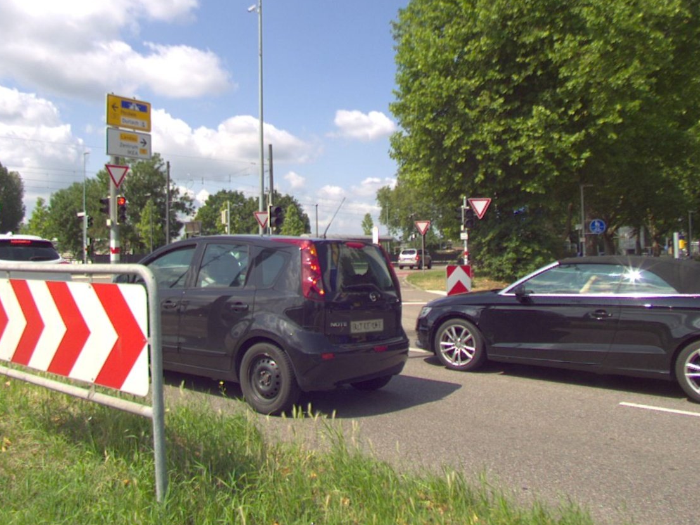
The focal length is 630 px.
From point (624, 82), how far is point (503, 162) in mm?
5203

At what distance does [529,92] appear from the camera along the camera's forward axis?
26.5 metres

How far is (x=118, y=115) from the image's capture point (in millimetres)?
18870

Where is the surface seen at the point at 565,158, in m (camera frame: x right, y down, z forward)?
(9.48, -4.53, 28.97)

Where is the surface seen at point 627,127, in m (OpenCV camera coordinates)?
(10.45, -5.01, 24.94)

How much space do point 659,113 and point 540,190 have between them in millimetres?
5258

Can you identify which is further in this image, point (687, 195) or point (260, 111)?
point (687, 195)

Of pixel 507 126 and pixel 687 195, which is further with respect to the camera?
pixel 687 195

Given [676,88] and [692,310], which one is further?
[676,88]

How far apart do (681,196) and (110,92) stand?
56.7 metres

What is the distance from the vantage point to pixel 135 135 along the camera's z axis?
19333mm

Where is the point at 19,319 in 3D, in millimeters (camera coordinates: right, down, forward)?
(-5397, 910, 9941)

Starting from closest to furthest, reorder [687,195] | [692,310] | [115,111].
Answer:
[692,310], [115,111], [687,195]

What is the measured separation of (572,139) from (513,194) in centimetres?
369

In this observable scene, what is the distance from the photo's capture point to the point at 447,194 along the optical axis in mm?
29575

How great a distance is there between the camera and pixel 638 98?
22.7 metres

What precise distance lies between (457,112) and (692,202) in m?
43.4

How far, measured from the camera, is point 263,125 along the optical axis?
2741cm

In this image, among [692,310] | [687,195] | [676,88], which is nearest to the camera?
[692,310]

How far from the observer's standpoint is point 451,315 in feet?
25.9

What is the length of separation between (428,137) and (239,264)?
2259cm

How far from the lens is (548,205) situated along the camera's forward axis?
112 feet

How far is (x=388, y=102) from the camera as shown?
27.3 metres
